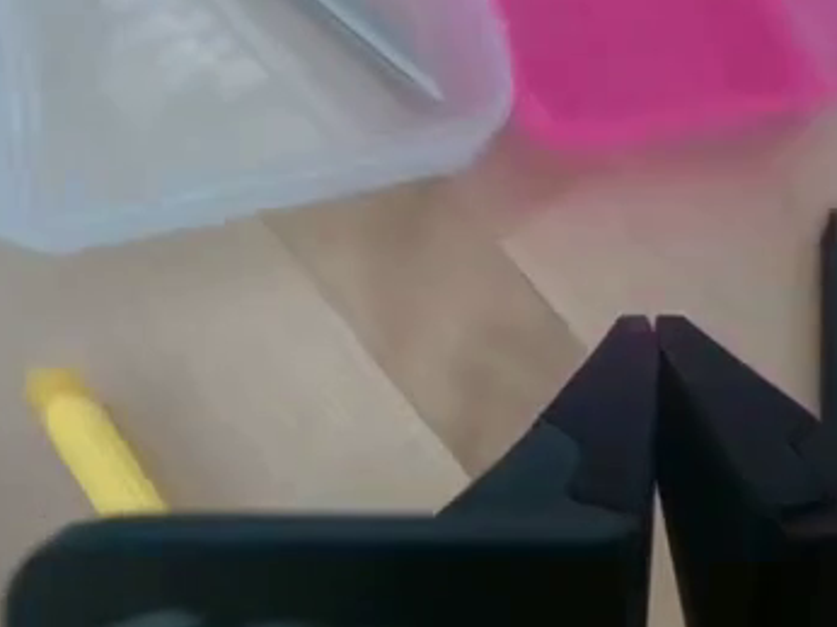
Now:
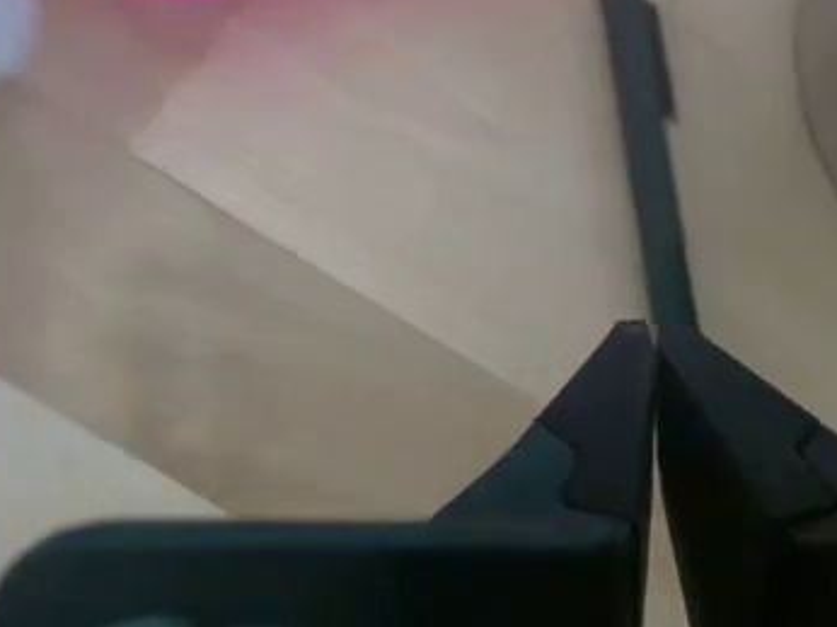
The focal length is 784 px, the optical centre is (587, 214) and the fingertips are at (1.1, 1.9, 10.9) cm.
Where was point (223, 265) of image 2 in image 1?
[536, 340]
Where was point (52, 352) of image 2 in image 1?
[413, 361]
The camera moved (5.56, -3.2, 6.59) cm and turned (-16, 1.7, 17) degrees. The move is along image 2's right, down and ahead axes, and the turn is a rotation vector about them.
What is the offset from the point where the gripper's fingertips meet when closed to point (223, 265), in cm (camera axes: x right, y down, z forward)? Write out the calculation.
Match in image 1: (536, 340)
Lens distortion: small
Without the rotation = (536, 340) rotated by (16, -1.7, -17) degrees = (520, 136)
Parallax in x = 520 - 223 = 297 px
Pixels from centre = 520 - 587 = -67 px
Depth = (focal length · move right - pixels from centre · move ahead) / parallax = (784 · 5.56 - (-67) · 6.59) / 297 = (4359.04 - (-441.53)) / 297 = 4800.57 / 297 = 16.2 cm
Right of the camera = (x - centre x) · depth / focal length = (223 - 587) · 16.2 / 784 = -7.5 cm
Down from the camera = (y - centre y) · depth / focal length = (265 - 214) · 16.2 / 784 = 1.1 cm
Offset = (right, down, depth) - fingertips = (-7.5, 1.1, 16.2) - (1.1, 1.9, 10.9) = (-8.6, -0.8, 5.3) cm
Would the fingertips close on that exact spot? no
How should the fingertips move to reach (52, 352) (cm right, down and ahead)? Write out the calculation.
Match in image 1: (413, 361)
Lens distortion: small
Without the rotation = (413, 361) rotated by (16, -1.7, -17) degrees = (411, 191)
Parallax in x = 411 - 52 = 359 px
Pixels from centre = 411 - 587 = -176 px
Depth = (focal length · move right - pixels from centre · move ahead) / parallax = (784 · 5.56 - (-176) · 6.59) / 359 = (4359.04 - (-1159.84)) / 359 = 5518.88 / 359 = 15.4 cm
Right of the camera ≈ -10.7 cm
Down from the camera ≈ 2.7 cm
Offset = (right, down, depth) - fingertips = (-10.7, 2.7, 15.4) - (1.1, 1.9, 10.9) = (-11.8, 0.8, 4.5) cm
Would the fingertips close on that exact spot? no
